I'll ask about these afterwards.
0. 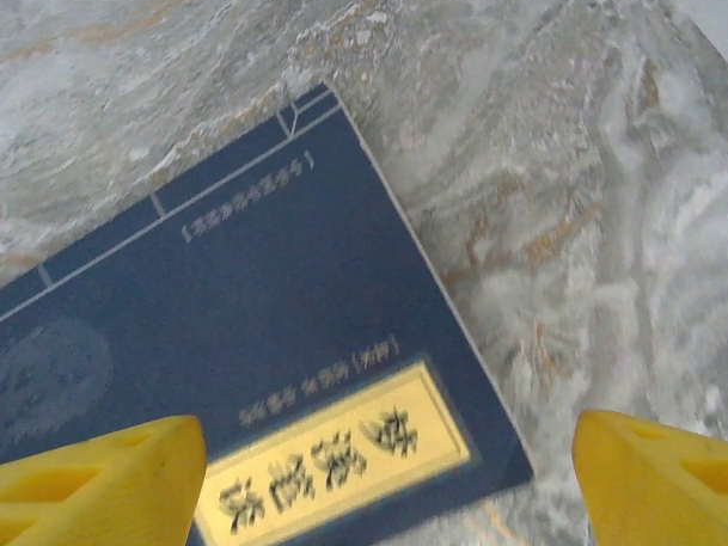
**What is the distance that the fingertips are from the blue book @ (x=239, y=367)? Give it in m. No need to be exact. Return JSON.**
{"result_m": 0.07}

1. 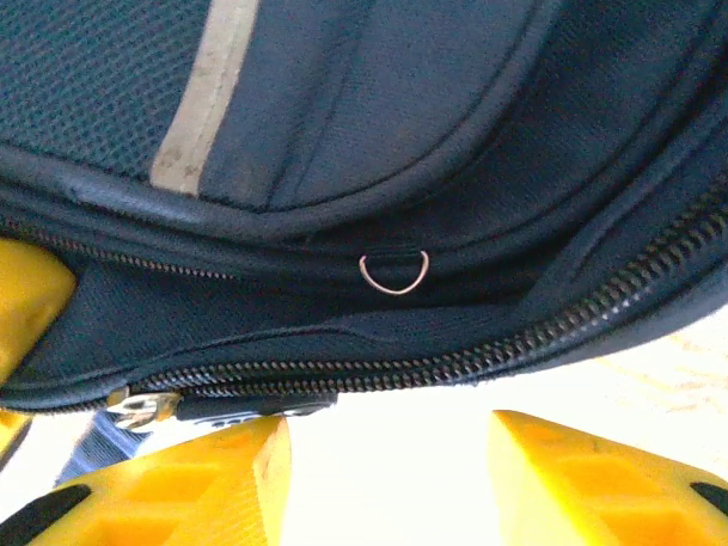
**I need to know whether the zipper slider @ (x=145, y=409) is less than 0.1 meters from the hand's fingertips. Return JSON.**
{"result": true}

